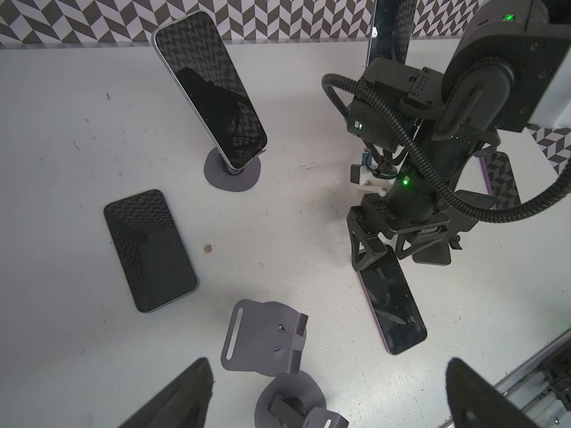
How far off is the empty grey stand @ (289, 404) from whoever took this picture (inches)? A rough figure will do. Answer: approx. 11 inches
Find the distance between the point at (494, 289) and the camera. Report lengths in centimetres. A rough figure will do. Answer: approx. 36 centimetres
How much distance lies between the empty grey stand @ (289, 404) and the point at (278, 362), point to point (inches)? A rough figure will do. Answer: approx. 3 inches
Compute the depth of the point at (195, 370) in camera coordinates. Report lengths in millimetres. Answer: approx. 84 millimetres
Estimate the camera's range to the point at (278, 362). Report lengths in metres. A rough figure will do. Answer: approx. 0.24 metres
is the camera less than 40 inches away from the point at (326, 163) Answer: yes
